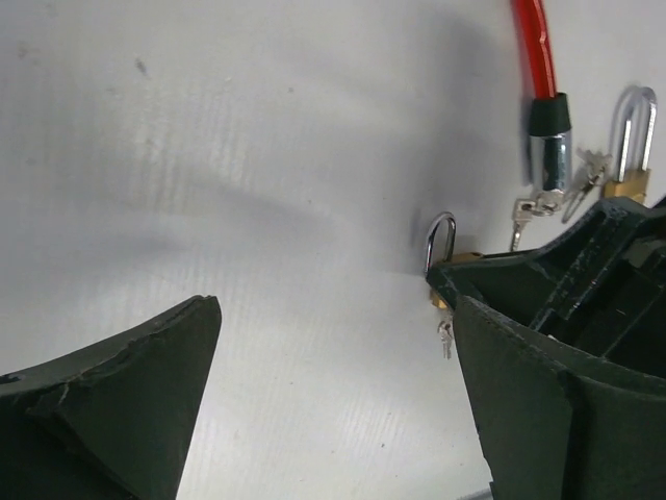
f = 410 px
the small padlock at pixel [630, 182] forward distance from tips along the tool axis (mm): 184
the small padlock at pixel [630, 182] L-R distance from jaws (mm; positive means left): -246
